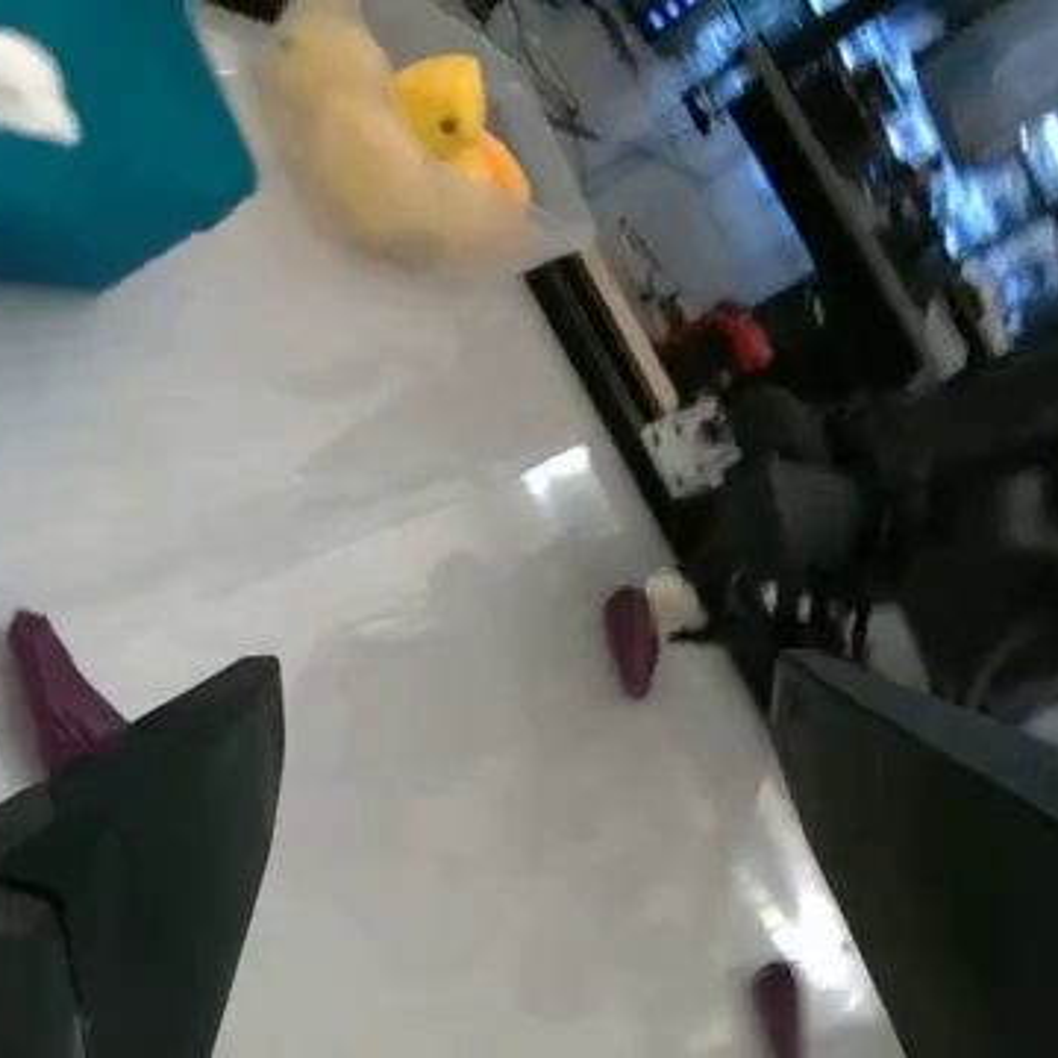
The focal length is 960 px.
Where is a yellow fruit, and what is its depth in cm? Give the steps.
Pixel: (442, 83)
Opposite edges: (432, 60), (461, 147)
Size in pixels = √((461 − 432)² + (147 − 60)²) = 92 px
Actual size ≈ 4.2 cm
Distance from the camera = focal length × actual size / size in pixels = 960 × 4.2 / 92 = 43.8 cm
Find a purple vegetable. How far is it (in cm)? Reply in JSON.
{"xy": [77, 718], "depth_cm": 23.4}
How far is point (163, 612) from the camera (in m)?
0.285
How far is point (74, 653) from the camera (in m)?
0.256
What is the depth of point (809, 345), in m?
1.134
